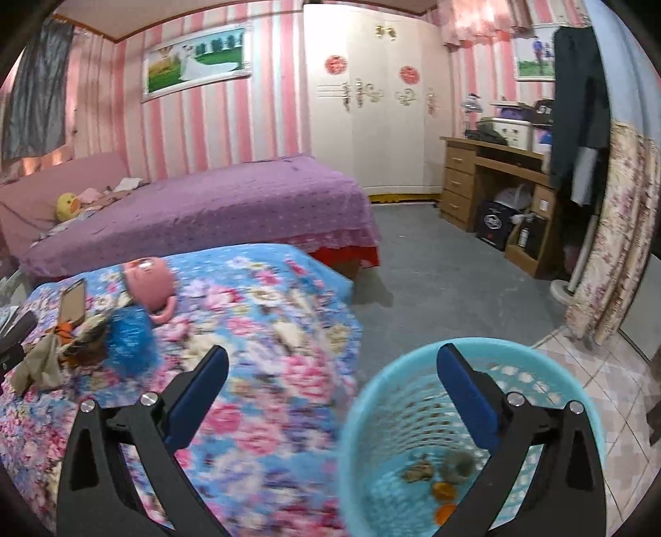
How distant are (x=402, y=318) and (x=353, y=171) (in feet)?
5.655

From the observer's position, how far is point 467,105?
5.072ft

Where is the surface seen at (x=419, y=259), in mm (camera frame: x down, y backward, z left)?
(-70, -1461, -529)

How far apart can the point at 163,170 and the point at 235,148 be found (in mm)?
915

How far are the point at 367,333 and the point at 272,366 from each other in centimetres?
78.0

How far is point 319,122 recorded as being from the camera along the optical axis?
6.583 ft

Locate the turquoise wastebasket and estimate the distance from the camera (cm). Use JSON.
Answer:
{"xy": [372, 397], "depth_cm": 18.5}

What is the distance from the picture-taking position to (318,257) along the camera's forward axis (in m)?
1.074

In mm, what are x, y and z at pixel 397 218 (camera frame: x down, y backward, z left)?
(-454, -2102, -566)

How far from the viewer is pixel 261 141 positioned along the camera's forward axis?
98.71 inches

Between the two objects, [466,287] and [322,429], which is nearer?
[322,429]

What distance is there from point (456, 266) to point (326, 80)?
1909 millimetres

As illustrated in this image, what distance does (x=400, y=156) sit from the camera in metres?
2.315

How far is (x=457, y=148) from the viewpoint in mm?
1696

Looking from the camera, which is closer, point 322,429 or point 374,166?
point 322,429

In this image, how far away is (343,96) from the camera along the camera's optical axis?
1.928m

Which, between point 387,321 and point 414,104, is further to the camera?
point 414,104

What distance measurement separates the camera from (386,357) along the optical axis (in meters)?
0.843
